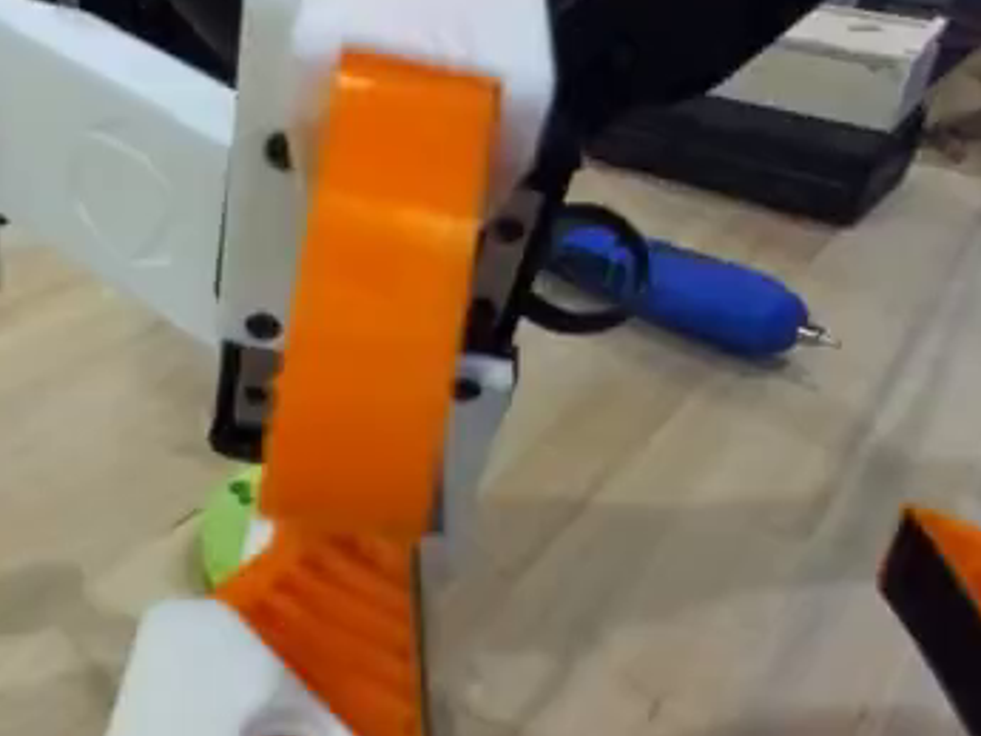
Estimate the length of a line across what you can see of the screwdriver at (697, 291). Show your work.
Actual span ~ 4.6 cm
Edges: (681, 335), (710, 258)
Apparent span = sqrt((710 - 681)**2 + (335 - 258)**2) = 82 px
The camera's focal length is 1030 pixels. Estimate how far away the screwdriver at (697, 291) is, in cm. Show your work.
Depth = focal length * actual span / apparent span = 1030 * 4.6 / 82 = 57.8 cm
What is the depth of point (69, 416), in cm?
51.4
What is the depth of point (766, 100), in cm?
79.8
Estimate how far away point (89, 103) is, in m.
0.232
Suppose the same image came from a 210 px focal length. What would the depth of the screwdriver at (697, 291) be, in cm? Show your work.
Depth = focal length * actual span / apparent span = 210 * 4.6 / 82 = 11.8 cm
